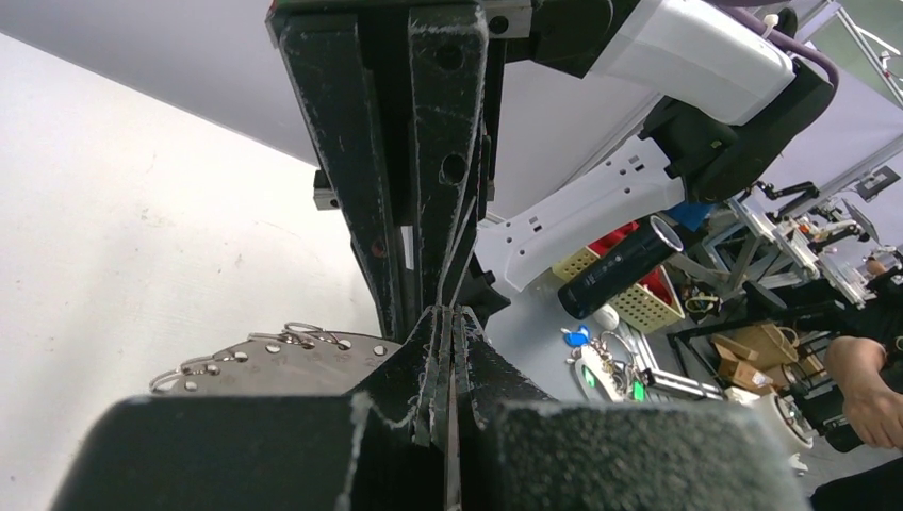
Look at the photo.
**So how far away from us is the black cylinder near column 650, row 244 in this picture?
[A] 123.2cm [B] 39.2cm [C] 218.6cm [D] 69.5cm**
D

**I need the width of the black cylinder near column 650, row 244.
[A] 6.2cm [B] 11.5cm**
A

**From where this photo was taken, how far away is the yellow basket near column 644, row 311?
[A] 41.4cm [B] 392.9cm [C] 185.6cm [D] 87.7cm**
D

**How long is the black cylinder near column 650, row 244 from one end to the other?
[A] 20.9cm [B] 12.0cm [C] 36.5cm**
A

